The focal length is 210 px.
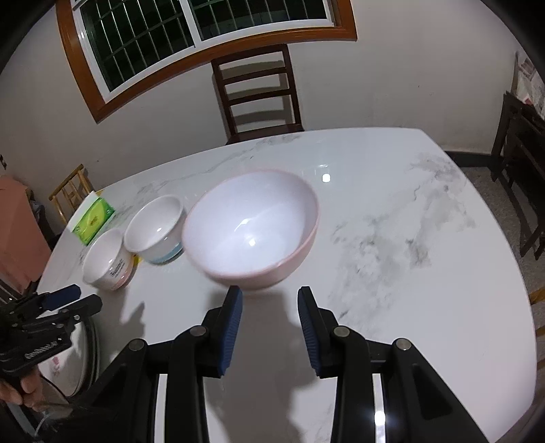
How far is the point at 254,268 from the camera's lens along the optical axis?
268mm

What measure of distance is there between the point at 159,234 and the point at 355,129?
20.12 inches

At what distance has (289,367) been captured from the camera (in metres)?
0.18

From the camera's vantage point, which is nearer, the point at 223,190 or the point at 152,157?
the point at 223,190

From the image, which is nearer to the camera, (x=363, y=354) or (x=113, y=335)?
(x=363, y=354)

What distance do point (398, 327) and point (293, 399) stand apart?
0.13 meters

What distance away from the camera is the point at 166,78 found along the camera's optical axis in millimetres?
745

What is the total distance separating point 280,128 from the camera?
2.932 ft

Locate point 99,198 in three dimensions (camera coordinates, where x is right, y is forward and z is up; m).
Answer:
(-0.463, 0.426, 0.101)

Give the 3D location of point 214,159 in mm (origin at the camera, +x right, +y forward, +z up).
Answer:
(-135, 486, 190)

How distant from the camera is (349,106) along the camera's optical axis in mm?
892

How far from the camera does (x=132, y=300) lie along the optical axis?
27.4cm

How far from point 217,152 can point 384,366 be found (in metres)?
0.56

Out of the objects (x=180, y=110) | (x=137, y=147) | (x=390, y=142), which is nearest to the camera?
(x=390, y=142)

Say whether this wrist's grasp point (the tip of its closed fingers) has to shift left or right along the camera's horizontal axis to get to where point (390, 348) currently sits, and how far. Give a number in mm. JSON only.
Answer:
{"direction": "right", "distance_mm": 48}

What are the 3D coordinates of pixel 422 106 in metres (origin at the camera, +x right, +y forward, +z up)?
(0.909, 0.804, 0.765)

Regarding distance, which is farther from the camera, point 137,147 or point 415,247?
point 137,147

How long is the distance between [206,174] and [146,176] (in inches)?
10.04

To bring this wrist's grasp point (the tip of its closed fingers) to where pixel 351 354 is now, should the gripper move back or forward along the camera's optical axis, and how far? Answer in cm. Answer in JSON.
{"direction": "back", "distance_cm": 6.8}

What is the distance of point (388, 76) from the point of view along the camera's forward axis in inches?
28.49

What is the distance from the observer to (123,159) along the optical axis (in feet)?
3.51

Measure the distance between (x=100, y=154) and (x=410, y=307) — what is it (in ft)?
5.50

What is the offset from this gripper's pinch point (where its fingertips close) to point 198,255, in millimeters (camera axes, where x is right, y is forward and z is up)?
(-77, 87, 16)

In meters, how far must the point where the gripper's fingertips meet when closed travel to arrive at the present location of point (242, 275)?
0.05

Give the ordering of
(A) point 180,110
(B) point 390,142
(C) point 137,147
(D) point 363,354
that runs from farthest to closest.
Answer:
(C) point 137,147 → (A) point 180,110 → (B) point 390,142 → (D) point 363,354

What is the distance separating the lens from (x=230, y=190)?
26.4 cm

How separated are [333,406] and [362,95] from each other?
3.976 ft
